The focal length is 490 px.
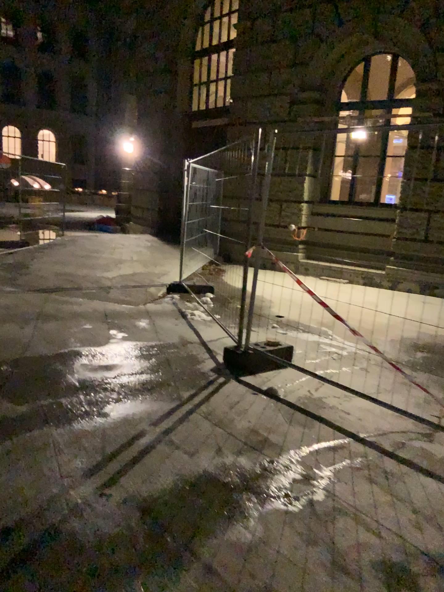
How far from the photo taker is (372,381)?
162 inches

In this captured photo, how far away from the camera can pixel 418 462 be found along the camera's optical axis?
2826 millimetres

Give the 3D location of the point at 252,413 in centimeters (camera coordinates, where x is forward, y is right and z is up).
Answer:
(330, 21, -83)

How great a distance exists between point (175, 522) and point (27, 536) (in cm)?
60

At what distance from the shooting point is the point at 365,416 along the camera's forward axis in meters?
3.41

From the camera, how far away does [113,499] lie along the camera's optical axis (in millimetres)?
2232

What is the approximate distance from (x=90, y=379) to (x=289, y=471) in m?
1.71

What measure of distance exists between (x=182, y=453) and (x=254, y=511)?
591 mm

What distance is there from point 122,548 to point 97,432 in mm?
965

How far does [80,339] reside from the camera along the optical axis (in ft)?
14.9

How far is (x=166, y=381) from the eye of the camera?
3740 mm

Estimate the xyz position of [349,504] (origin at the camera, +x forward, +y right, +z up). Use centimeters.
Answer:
(235, 61, -103)

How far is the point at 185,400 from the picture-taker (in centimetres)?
343

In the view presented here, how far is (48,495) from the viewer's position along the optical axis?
7.27 feet

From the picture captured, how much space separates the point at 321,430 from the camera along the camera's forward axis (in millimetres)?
3139

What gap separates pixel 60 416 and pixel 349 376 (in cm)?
235

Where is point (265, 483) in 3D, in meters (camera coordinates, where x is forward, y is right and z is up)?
(2.47, 0.23, -0.97)
